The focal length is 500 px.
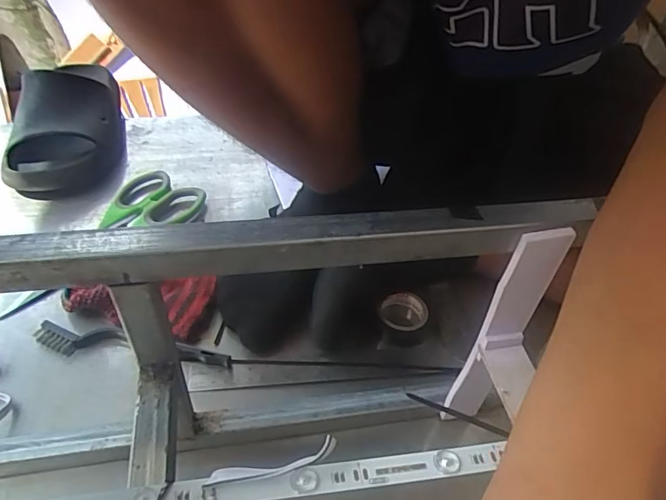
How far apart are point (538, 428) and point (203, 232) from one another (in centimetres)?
16.7

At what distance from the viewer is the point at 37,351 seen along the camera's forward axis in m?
0.414

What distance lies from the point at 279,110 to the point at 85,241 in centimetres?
13.9

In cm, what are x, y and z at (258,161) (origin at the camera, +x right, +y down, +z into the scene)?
(-9.4, -11.1, 62.4)

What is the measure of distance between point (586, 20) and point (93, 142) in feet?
1.817

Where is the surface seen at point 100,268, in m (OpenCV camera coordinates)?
(-0.107, 0.008, 0.227)

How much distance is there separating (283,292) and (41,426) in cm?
21.5

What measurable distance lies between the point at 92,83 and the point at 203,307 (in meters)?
0.397

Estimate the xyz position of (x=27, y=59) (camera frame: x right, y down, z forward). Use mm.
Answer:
(-702, -437, 1139)

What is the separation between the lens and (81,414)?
0.364m

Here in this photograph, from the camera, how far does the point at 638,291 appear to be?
0.619 feet

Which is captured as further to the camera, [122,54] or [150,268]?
[122,54]

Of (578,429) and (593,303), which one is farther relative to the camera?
(593,303)

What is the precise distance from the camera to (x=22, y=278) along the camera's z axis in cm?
21.9

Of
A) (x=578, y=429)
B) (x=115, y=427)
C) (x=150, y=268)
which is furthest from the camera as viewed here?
(x=115, y=427)

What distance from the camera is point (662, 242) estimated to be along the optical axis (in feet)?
0.648

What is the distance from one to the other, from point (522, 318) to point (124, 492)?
245mm

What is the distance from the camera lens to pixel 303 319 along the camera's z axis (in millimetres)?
449

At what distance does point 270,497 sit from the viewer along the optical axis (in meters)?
0.244

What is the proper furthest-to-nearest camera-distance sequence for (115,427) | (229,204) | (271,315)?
(229,204) → (271,315) → (115,427)

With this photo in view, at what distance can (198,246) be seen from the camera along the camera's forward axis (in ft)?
0.768

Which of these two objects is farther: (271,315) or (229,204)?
(229,204)

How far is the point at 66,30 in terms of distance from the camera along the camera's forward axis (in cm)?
113.2
